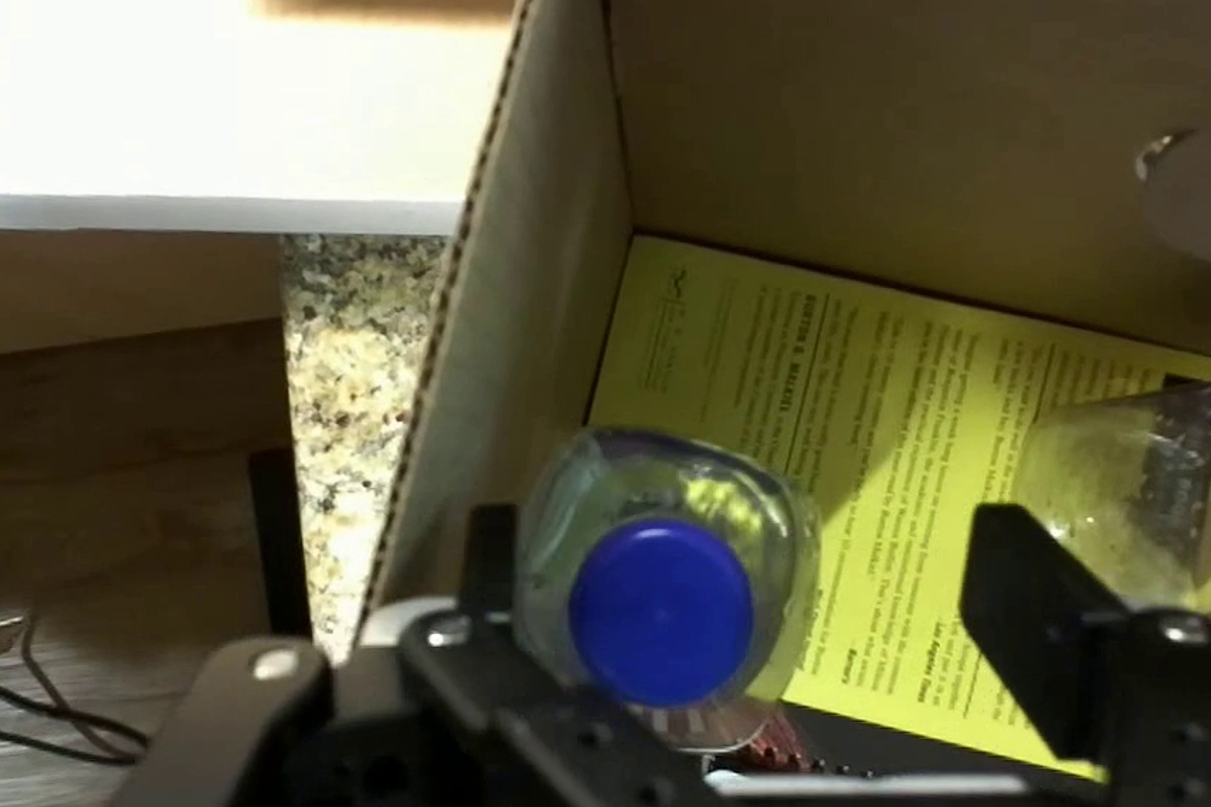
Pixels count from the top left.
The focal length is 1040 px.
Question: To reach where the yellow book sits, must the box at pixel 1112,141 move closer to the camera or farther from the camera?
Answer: farther

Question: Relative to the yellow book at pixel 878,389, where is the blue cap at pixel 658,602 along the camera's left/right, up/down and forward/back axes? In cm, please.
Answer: 8.7 cm to the left, 4.7 cm down, 16.3 cm back

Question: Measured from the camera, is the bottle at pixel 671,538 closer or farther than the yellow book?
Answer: closer

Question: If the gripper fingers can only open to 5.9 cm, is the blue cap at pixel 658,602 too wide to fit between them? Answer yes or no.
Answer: no

